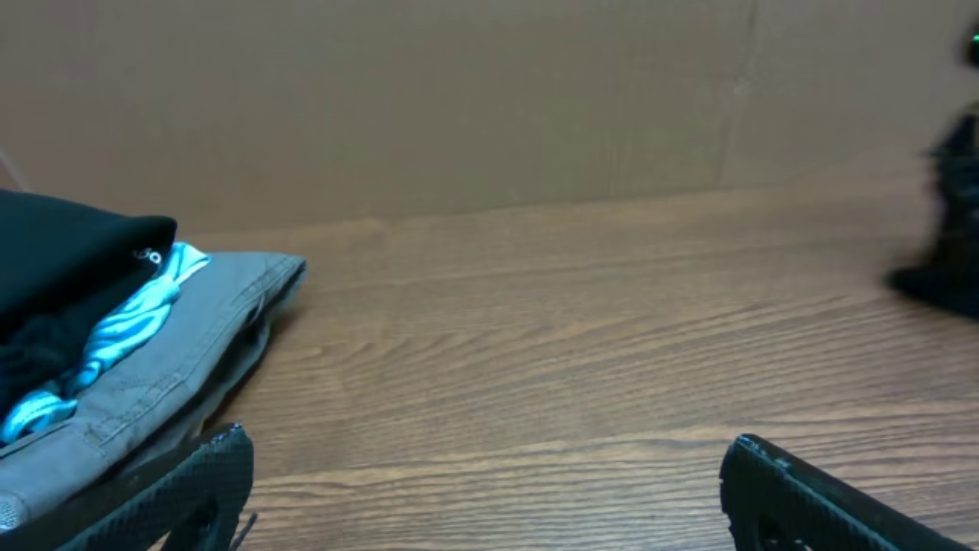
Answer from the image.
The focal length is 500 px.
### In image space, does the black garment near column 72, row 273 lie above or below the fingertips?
Above.

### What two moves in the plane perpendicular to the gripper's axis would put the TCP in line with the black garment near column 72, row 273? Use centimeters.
24.2 cm left, then 5.1 cm down.

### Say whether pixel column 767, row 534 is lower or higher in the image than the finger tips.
Lower.

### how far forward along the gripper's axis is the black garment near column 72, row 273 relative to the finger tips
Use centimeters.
18.5 cm.

